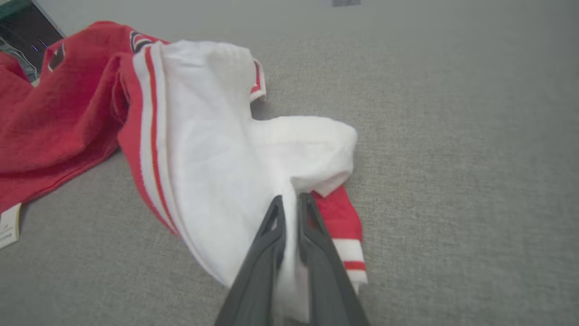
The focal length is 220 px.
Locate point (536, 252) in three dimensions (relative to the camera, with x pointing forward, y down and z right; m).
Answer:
(0.082, 0.028, 0.097)

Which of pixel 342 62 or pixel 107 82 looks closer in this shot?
pixel 107 82

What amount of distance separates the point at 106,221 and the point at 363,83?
8.13 inches

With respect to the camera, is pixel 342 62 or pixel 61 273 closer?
pixel 61 273

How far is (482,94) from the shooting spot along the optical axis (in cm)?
13.6

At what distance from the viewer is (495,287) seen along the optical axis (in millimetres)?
80

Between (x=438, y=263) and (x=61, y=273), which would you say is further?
(x=61, y=273)

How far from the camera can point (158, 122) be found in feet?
0.298

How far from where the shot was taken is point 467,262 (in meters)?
0.087

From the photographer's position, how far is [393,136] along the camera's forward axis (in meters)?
0.130

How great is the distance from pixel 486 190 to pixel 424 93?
7.8 centimetres

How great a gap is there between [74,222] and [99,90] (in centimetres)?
9.5

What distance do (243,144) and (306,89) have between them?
0.096m

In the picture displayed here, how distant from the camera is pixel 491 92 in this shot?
13.5cm

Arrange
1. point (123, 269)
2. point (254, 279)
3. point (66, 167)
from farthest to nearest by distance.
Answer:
point (66, 167), point (123, 269), point (254, 279)

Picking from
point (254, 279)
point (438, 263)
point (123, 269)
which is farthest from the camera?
point (123, 269)

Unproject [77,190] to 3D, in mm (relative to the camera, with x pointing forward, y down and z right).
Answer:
(173, 8, -169)

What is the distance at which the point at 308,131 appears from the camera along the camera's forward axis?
111 mm

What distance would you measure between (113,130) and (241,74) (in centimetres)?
11.8

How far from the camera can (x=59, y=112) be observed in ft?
0.499

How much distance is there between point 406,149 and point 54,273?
229mm

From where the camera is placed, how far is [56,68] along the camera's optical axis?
141 millimetres

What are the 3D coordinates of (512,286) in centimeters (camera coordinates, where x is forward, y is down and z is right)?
(7.9, 3.9, 8.4)
